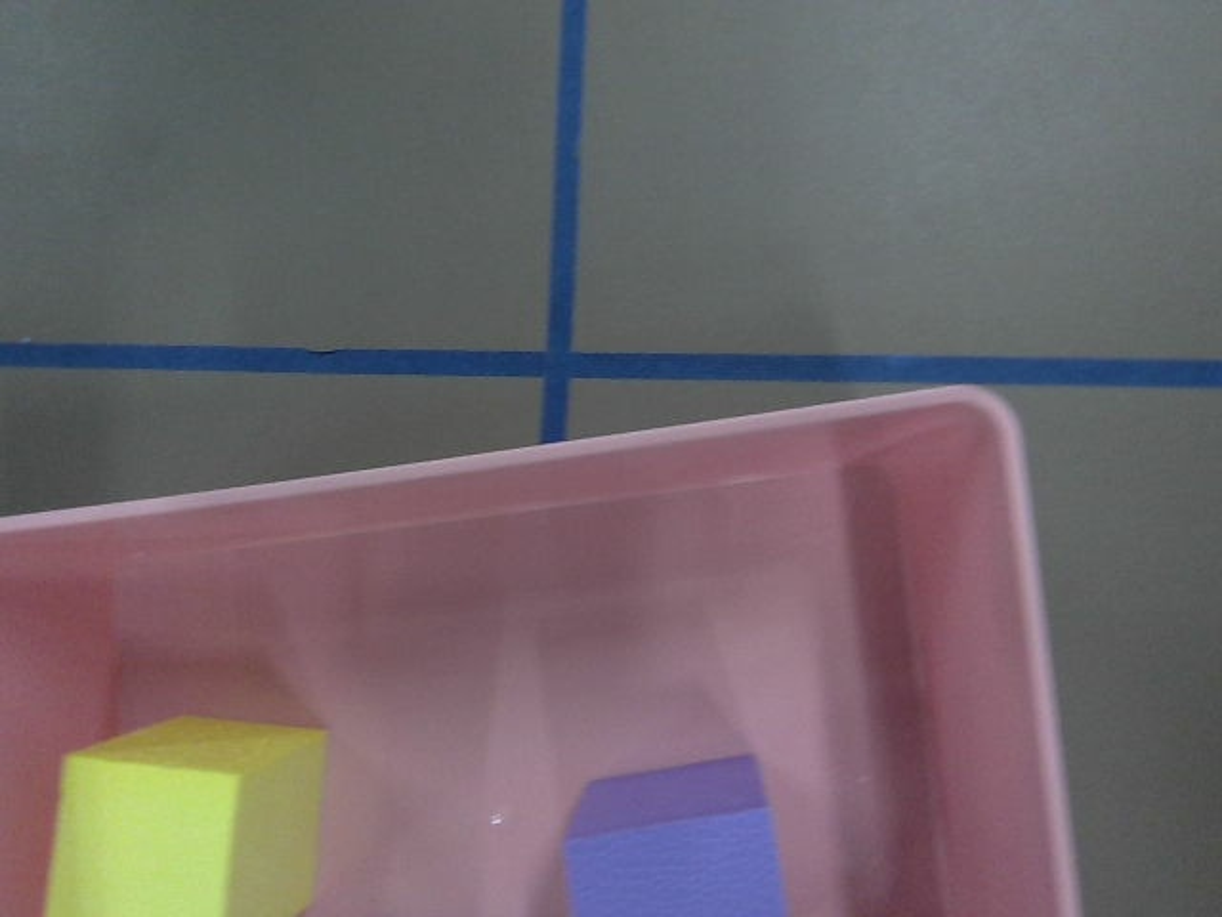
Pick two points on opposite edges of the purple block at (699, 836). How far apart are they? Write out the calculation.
Real size ≈ 6.0 cm
Opposite edges: (568, 836), (774, 836)
Size in the image = 774 - 568 = 206 px
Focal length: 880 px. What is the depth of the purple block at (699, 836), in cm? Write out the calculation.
Depth = focal length × real size / size in the image = 880 × 6.0 / 206 = 25.6 cm
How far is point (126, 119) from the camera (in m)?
0.363
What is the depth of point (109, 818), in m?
0.271
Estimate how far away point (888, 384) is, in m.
0.331
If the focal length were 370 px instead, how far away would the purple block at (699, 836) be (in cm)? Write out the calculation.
Depth = focal length × real size / size in the image = 370 × 6.0 / 206 = 10.8 cm
